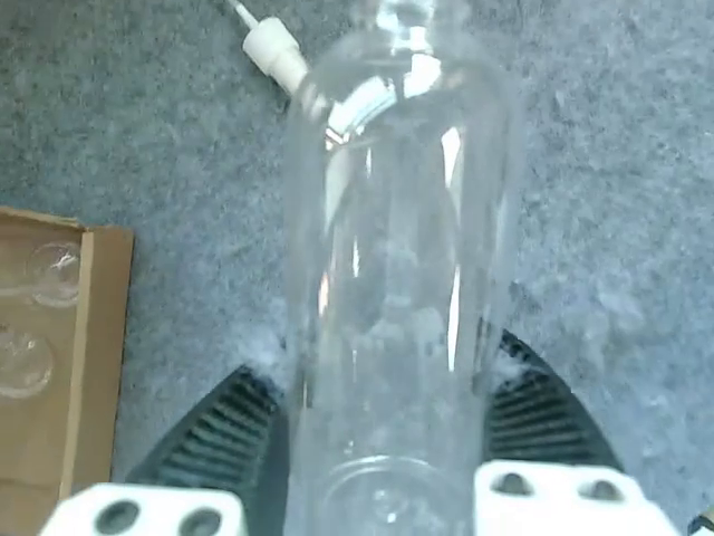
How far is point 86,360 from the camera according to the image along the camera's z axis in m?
0.246

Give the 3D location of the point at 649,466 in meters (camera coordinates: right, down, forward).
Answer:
(0.148, 0.100, 0.255)

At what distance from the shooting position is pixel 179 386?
0.275m

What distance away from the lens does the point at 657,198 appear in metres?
0.244

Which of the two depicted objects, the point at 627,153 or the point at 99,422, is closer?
the point at 627,153

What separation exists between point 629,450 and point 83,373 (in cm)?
27.4

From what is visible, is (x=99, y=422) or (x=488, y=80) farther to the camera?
(x=99, y=422)

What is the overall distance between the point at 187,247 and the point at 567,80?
0.208 m

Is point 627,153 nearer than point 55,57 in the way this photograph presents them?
Yes

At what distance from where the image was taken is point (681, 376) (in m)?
0.250

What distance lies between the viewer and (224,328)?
0.270 meters

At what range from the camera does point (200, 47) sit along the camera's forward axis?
0.260 m

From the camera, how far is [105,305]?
252 millimetres

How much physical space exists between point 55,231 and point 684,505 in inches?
14.09

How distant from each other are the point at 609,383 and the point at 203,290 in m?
0.214

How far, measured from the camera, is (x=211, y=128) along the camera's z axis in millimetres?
263

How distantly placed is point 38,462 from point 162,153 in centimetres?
18.8

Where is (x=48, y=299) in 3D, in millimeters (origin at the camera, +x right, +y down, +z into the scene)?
(-169, 17, 278)

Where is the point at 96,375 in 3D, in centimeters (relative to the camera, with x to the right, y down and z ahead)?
(-13.2, 5.4, 25.7)

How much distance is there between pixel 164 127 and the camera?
0.265 metres

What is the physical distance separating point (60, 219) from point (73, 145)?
5.9 cm
